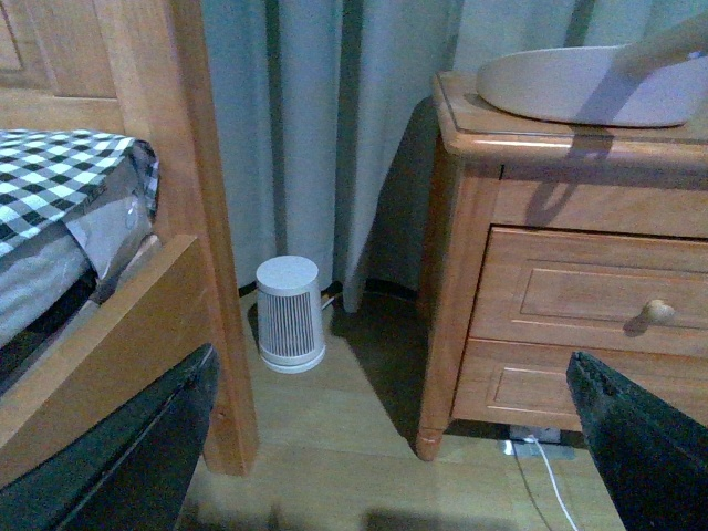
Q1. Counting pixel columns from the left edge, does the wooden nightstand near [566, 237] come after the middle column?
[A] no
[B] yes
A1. B

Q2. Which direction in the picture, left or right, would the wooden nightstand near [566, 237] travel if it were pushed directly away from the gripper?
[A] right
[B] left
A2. A

